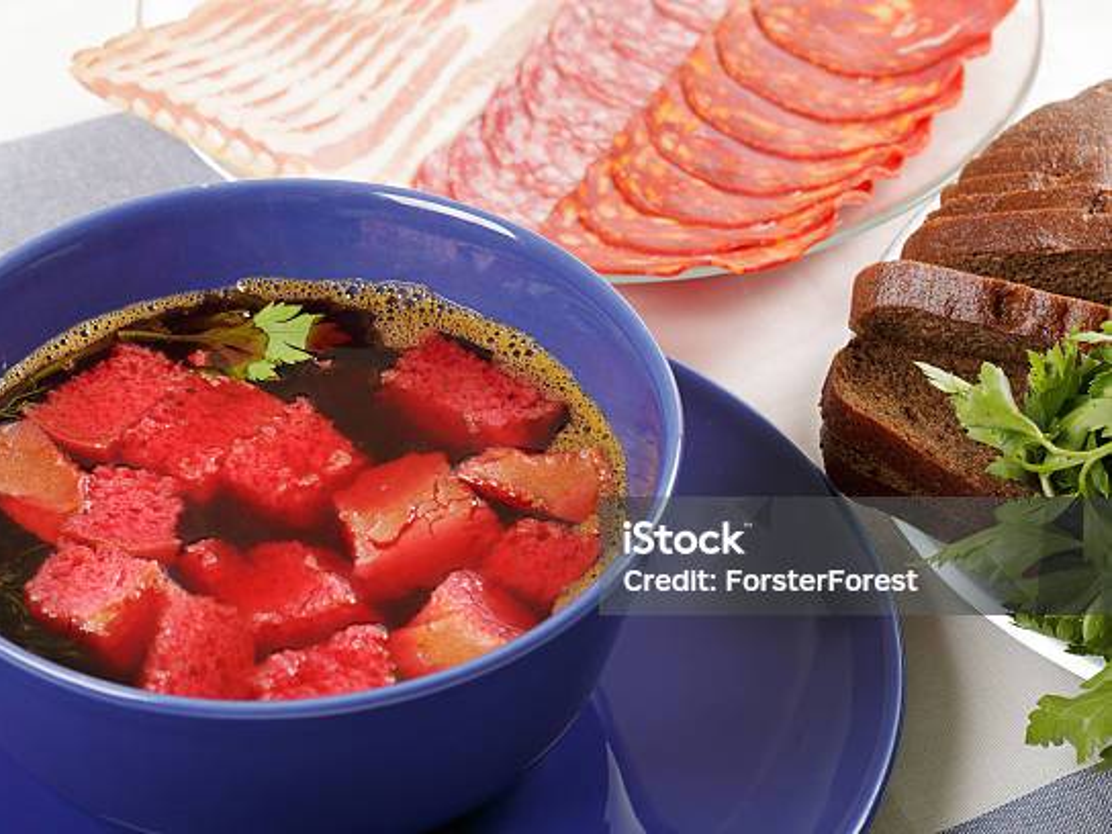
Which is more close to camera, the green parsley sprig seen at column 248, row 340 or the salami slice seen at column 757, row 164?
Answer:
The green parsley sprig
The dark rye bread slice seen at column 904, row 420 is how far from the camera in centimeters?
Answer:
61.4 centimetres
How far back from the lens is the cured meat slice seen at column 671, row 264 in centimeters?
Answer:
65.1 centimetres
